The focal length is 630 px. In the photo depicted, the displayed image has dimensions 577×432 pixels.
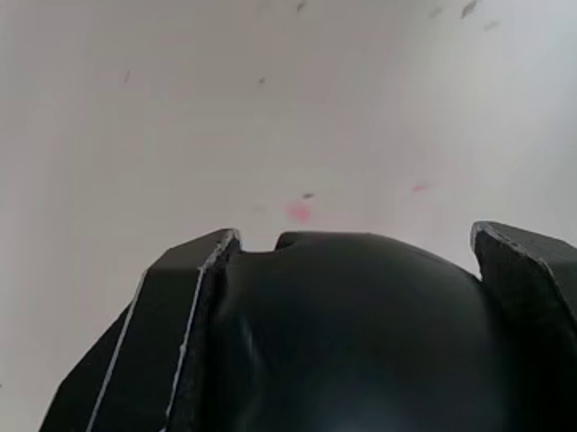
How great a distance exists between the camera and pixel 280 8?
0.143 metres

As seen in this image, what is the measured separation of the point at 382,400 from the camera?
63 mm

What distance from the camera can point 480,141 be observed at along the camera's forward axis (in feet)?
0.519

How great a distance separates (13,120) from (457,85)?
106mm

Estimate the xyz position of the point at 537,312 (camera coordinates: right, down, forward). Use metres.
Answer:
(0.030, 0.012, 0.074)

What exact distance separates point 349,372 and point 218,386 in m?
0.015

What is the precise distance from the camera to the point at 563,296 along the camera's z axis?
69 mm

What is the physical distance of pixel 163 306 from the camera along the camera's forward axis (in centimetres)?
7.2

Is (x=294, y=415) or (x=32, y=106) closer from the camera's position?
(x=294, y=415)

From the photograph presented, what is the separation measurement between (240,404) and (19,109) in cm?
10.3

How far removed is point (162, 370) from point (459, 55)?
0.118 meters

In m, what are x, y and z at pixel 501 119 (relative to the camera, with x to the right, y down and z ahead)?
(0.054, -0.025, 0.158)

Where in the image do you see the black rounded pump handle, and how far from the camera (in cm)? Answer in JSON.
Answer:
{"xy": [360, 402], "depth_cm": 6.3}

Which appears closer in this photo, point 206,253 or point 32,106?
point 206,253

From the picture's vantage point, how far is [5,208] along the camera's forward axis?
14.4cm

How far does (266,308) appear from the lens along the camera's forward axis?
0.071m

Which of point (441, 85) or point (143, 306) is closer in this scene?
point (143, 306)

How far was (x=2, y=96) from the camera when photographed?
0.139 meters
